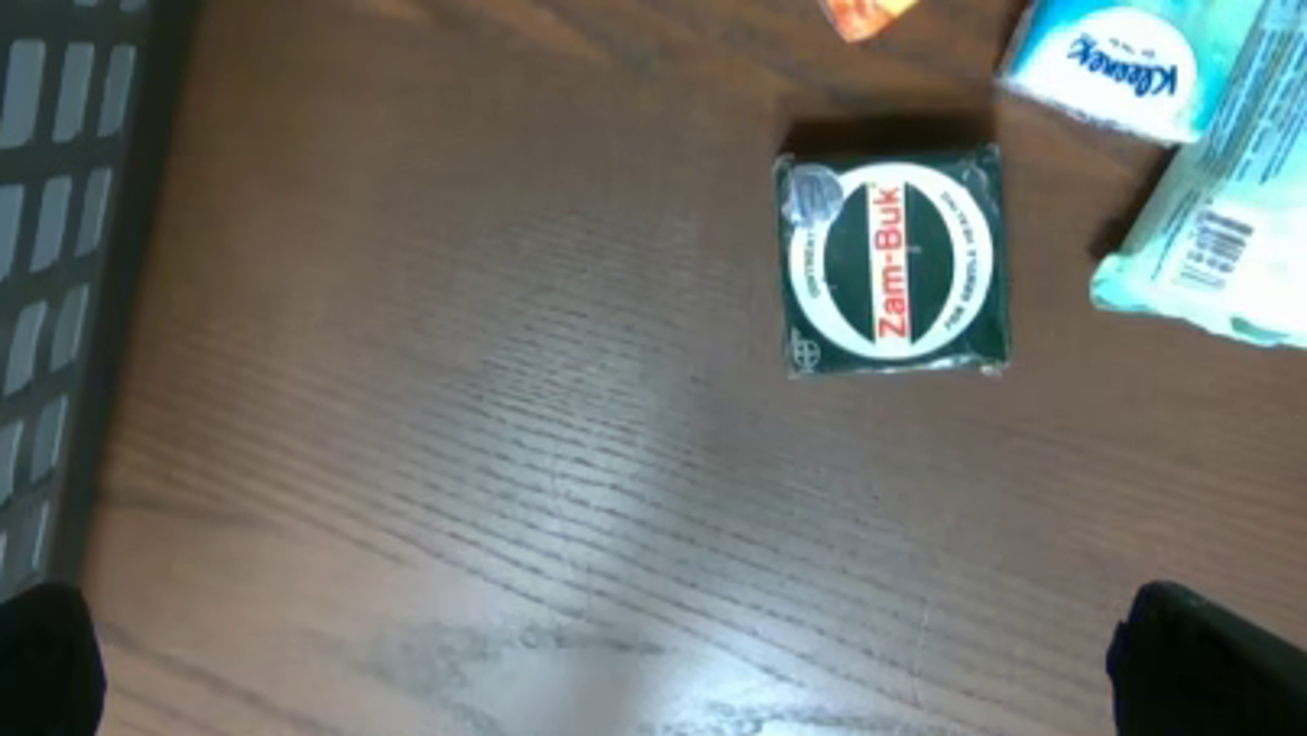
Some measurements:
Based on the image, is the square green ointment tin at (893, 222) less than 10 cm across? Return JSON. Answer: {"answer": true}
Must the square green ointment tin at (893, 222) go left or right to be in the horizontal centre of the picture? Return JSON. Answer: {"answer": "left"}
